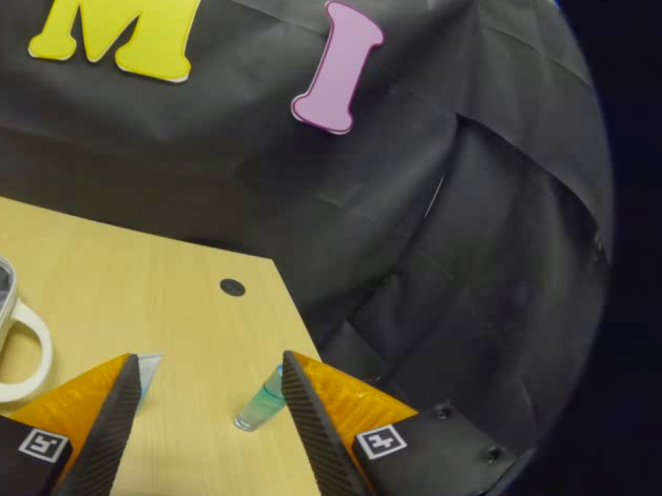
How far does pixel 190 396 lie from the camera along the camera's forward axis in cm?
40.9

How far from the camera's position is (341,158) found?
2.671 feet

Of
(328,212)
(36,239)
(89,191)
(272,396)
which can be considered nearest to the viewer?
(272,396)

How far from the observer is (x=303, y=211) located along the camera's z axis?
85.3cm

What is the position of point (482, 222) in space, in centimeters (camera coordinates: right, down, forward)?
(47.1, -8.1, 98.3)

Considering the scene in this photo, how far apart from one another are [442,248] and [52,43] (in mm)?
1168

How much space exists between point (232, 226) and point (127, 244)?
0.26m

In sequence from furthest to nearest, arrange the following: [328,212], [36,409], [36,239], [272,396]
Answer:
1. [328,212]
2. [36,239]
3. [272,396]
4. [36,409]

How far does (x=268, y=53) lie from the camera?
1.943 feet

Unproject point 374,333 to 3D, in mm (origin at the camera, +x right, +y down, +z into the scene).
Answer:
(167, 324, 1169)

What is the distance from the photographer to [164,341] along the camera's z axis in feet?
1.55

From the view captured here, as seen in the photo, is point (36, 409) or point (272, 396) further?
point (272, 396)

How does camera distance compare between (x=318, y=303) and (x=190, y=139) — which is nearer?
(x=190, y=139)

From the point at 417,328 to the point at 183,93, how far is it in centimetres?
99.4

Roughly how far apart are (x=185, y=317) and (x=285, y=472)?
343 millimetres

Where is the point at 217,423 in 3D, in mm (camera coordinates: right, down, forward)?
(-130, 271, 394)

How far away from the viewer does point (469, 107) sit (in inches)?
37.20

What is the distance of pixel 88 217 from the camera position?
63.5cm

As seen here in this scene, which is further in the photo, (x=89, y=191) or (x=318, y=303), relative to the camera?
(x=318, y=303)

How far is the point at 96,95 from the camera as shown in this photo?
1.634 feet

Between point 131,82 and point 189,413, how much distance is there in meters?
0.67

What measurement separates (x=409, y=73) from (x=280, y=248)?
0.62m

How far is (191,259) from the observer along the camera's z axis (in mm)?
722
